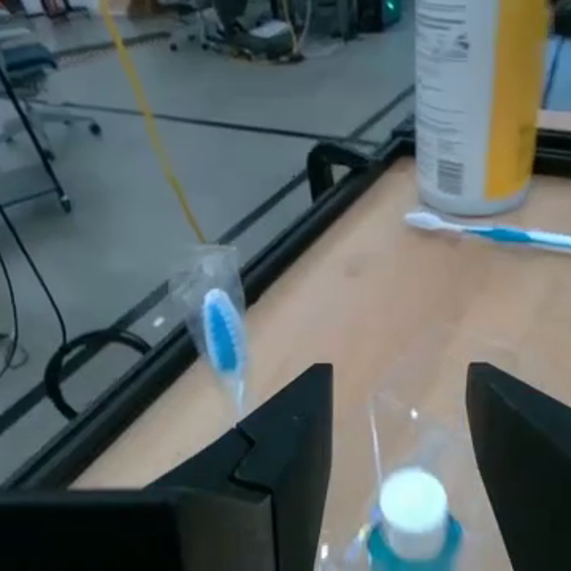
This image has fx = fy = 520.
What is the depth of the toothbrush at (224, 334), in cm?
17.5
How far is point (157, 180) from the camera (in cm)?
263.9
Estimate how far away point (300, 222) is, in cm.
46.4
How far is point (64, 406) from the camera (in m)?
1.298
